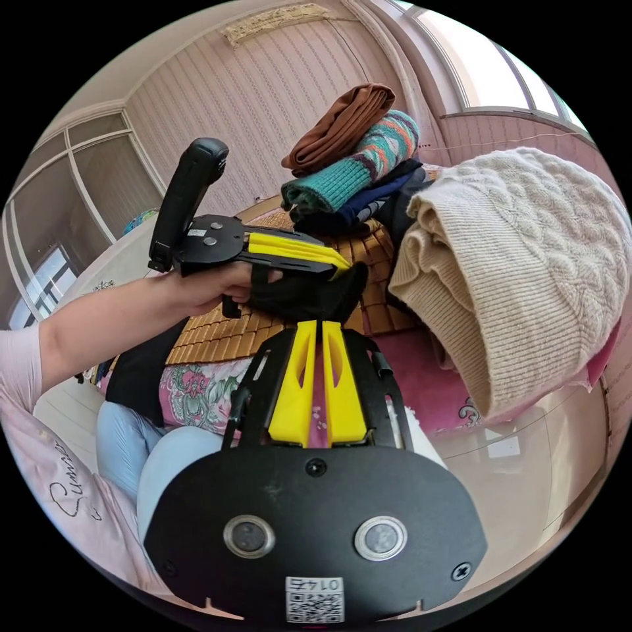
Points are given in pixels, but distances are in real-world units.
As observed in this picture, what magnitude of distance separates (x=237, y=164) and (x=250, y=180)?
0.23 m

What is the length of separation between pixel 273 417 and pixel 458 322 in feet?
0.42

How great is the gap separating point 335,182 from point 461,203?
0.25 metres

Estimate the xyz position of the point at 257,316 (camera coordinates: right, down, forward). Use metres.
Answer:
(-0.102, -0.010, 0.300)

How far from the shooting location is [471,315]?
0.10 m

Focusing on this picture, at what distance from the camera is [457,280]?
0.352ft

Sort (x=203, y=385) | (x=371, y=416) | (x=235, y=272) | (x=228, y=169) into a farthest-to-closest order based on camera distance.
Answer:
(x=228, y=169), (x=203, y=385), (x=235, y=272), (x=371, y=416)

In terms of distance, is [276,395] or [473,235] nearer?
[276,395]

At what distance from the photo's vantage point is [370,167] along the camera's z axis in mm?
270

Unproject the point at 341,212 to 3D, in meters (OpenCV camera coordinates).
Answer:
(0.044, -0.209, 0.314)

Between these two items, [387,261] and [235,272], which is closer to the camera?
[235,272]

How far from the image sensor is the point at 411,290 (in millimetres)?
139

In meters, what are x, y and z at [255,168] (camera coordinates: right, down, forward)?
(-0.645, -1.591, 1.456)

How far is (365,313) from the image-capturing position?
0.747 feet

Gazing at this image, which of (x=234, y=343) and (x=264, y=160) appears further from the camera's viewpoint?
(x=264, y=160)

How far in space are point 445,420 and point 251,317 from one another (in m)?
0.31

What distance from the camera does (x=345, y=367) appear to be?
0.08m

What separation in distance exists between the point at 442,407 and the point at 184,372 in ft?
1.34

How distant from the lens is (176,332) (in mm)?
391

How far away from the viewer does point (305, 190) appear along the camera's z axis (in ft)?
0.99

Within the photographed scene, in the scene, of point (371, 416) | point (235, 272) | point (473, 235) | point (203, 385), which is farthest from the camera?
point (203, 385)

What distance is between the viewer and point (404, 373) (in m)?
0.17

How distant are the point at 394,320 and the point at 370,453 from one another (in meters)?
0.18
